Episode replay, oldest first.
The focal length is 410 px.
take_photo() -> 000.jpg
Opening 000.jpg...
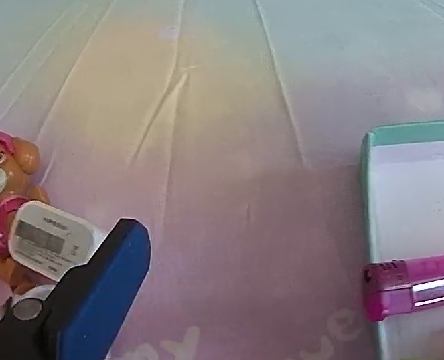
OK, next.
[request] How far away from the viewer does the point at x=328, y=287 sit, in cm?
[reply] 16.9
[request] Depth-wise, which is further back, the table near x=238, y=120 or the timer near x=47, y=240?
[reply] table
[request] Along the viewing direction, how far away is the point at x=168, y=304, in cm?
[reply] 17.7
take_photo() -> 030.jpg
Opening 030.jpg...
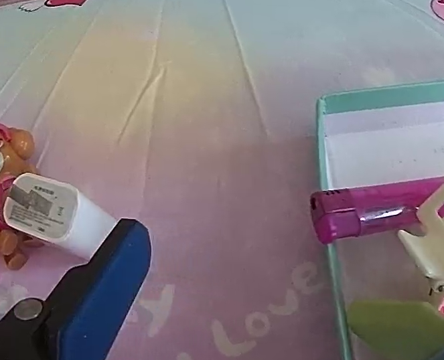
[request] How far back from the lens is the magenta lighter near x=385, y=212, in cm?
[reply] 15.0
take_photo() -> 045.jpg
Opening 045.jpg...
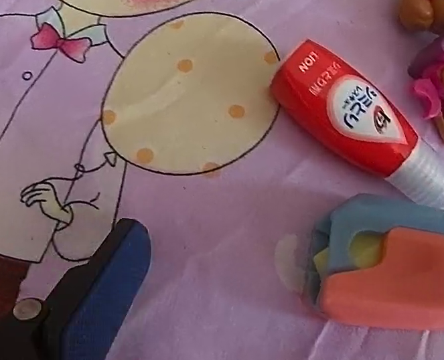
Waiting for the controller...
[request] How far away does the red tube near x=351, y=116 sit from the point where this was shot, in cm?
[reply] 12.5
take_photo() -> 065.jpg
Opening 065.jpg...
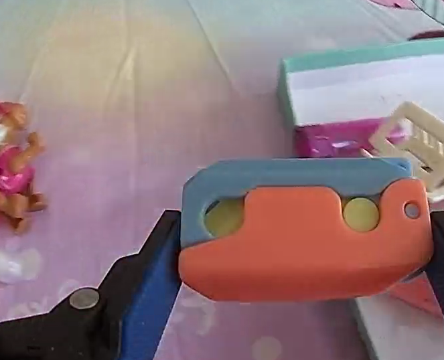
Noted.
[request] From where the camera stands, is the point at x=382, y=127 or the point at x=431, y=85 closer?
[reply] point at x=382, y=127
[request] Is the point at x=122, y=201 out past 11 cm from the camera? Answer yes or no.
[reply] Yes.
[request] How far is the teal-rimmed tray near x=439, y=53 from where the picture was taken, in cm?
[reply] 24.9
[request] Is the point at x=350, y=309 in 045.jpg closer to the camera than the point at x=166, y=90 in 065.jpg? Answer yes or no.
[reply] Yes.
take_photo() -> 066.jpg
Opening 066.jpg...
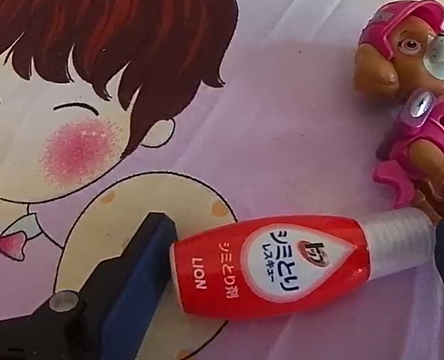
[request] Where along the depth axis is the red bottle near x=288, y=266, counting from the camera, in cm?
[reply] 10.4
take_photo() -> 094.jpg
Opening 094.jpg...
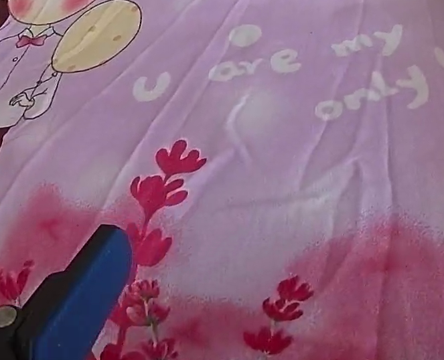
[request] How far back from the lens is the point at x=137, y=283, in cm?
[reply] 16.1
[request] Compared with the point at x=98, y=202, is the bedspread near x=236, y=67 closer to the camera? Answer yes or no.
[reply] No.
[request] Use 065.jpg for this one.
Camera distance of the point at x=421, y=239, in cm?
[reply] 9.8
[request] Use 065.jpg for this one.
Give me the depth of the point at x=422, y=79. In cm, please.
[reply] 25.8
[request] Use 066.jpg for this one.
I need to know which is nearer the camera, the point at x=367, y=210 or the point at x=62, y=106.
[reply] point at x=367, y=210
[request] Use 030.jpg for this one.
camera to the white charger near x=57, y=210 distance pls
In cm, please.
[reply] 17.2
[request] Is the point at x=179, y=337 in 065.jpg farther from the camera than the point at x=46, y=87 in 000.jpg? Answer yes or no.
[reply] No.
